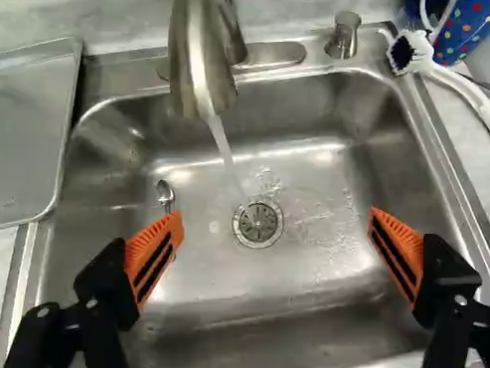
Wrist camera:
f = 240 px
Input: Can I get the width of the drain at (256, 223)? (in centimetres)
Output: Maybe 11.0 centimetres.
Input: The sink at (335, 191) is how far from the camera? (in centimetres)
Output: Close to 53.9 centimetres.
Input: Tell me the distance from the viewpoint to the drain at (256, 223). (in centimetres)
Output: Maybe 52.5 centimetres.
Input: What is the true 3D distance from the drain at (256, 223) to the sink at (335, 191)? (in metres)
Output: Approximately 0.191 metres.
